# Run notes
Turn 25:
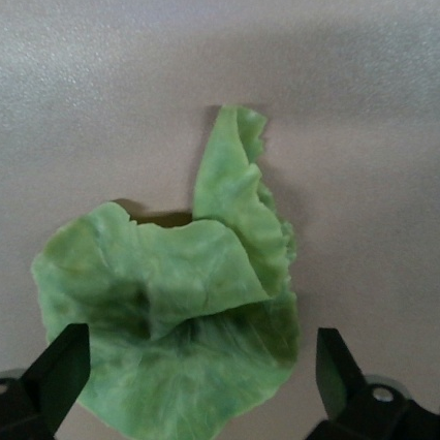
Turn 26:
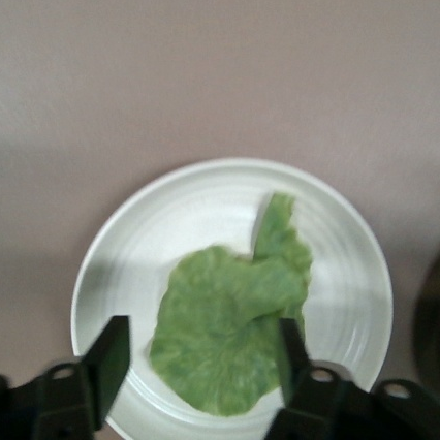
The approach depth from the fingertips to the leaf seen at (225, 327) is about 0.091 m.
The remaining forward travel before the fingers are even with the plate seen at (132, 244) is 0.084 m.
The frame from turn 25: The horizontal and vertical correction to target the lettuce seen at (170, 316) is 0.010 m left and 0.022 m up.
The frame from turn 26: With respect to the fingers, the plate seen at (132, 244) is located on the left.
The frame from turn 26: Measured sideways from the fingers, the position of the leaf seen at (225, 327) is 0.008 m right.
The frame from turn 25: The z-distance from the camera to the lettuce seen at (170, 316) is 0.142 m.
